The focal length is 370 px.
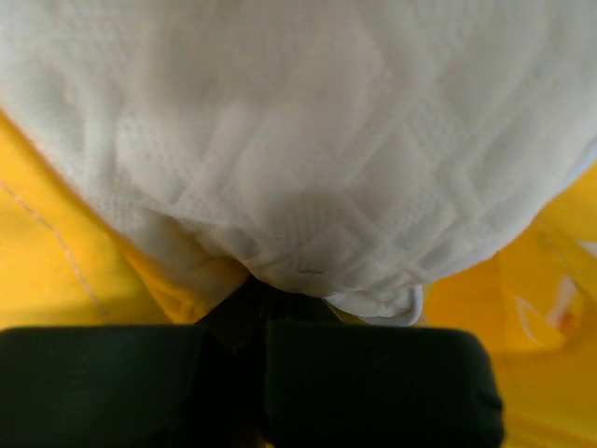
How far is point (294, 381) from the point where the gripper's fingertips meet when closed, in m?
0.12

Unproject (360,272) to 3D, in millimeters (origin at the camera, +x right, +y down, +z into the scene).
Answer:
(17, 12, 100)

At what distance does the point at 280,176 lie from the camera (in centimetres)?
7.7

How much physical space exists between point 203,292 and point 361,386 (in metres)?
0.09

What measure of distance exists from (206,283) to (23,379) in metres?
0.08

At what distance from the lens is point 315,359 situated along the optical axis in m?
0.03

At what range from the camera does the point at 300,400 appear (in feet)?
0.10

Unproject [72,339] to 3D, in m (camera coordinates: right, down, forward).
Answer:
(-0.021, 0.010, 0.034)

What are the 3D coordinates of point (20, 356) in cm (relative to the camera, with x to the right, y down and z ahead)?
(-2.5, 1.2, 3.3)

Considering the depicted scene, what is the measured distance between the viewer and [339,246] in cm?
9.3

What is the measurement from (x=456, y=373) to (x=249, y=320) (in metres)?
0.06

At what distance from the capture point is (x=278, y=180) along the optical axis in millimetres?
78

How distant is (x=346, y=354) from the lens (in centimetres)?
3.3

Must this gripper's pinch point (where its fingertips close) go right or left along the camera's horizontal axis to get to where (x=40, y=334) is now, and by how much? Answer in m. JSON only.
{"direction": "left", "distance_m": 0.018}

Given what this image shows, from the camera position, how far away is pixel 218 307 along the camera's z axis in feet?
0.30

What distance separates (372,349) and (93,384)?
0.02 metres

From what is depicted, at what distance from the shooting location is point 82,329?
0.110 feet

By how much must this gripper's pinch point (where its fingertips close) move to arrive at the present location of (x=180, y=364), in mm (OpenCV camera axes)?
(-6, -3, -113)

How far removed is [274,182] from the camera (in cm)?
7.8
